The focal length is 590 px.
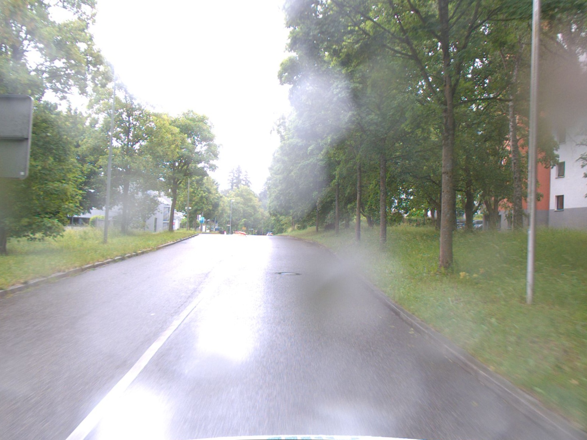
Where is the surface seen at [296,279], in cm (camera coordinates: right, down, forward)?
(8, 143, 1480)

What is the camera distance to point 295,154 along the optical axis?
43.7 metres

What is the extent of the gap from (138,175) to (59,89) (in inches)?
671

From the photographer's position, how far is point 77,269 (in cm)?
1592

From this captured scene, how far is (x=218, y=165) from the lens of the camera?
50863mm

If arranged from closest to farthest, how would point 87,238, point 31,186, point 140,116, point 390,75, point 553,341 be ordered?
point 553,341, point 390,75, point 31,186, point 87,238, point 140,116

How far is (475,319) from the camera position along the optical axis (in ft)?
27.1

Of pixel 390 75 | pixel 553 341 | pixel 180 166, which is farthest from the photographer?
pixel 180 166

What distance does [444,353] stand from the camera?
7006mm

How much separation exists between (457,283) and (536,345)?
230 inches

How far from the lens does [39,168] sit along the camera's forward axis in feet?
64.2

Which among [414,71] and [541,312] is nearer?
[541,312]

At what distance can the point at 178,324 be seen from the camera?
8.10 metres

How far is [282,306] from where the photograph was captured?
10.3 m

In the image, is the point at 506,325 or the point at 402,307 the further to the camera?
the point at 402,307

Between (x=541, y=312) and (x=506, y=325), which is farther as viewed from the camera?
(x=541, y=312)

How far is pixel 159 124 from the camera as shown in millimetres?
41027

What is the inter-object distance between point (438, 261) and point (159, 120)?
94.2 ft

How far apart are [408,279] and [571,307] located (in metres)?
4.71

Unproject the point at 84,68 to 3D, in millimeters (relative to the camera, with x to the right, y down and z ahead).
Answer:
(-6731, -4651, 18952)

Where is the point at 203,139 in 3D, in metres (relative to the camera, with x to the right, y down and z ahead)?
(-7.83, -6.72, 51.30)

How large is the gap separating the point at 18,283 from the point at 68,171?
32.2ft

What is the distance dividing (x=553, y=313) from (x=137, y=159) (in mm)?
33765
